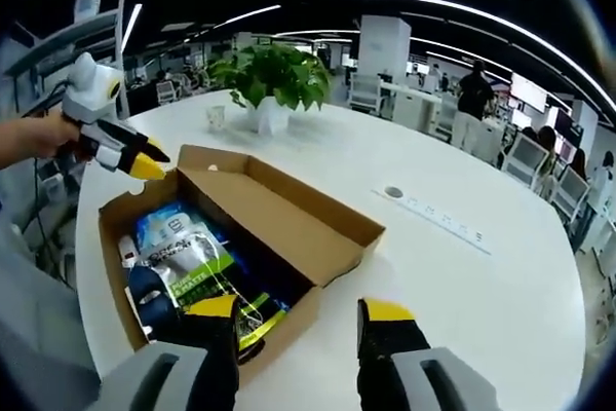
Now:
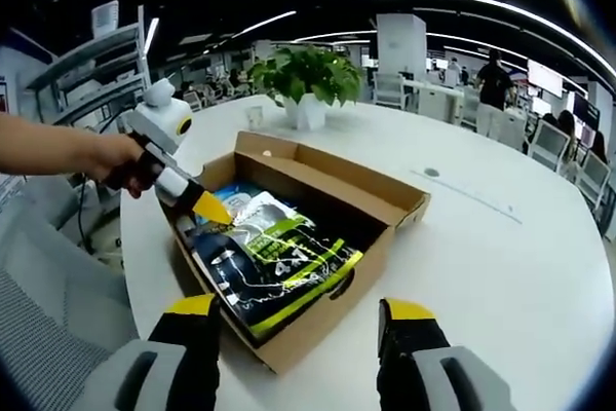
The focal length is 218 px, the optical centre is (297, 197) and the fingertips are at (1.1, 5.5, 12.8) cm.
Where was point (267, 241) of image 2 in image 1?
[191, 285]
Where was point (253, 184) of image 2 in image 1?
[193, 206]
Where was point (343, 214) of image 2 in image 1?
[272, 260]
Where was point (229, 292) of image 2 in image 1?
[153, 336]
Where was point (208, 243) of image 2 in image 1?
[139, 277]
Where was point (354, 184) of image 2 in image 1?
[303, 208]
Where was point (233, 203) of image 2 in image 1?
[172, 226]
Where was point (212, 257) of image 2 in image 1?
[140, 295]
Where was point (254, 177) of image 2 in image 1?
[195, 197]
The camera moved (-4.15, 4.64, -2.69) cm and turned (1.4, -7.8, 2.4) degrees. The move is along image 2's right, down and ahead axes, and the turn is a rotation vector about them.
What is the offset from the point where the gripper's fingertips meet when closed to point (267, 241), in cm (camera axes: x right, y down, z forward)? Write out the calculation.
Same point in image 1: (191, 285)
Lens distortion: too large to triangulate
Depth by eye ≈ 21.0 cm
Right of the camera ≈ -3.0 cm
Down from the camera ≈ 4.4 cm
From the fingertips = (right, down, depth) - fingertips = (-3.0, 4.4, 21.0) - (1.1, 5.5, 12.8) = (-4.1, -1.1, 8.2) cm
If I closed now, would that point be between the fingertips? no
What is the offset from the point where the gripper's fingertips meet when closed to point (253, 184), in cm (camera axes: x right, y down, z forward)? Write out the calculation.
Same point in image 1: (193, 206)
Lens distortion: small
With the camera's turn undone = (193, 206) rotated by (-1.4, 7.8, -2.4) degrees = (228, 214)
Parallax in y = 214 - 184 = 30 px
Pixels from centre = 214 - 197 = 17 px
Depth = (focal length * move down - pixels from centre * move ahead) / parallax = (218 * 4.64 - 17 * (-2.69)) / 30 = (1011.52 - (-45.73)) / 30 = 1057.25 / 30 = 35.2 cm
Right of the camera ≈ -7.3 cm
Down from the camera ≈ -2.1 cm
From the fingertips = (right, down, depth) - fingertips = (-7.3, -2.1, 35.2) - (1.1, 5.5, 12.8) = (-8.4, -7.6, 22.4) cm
If I closed now, would that point be between the fingertips? no
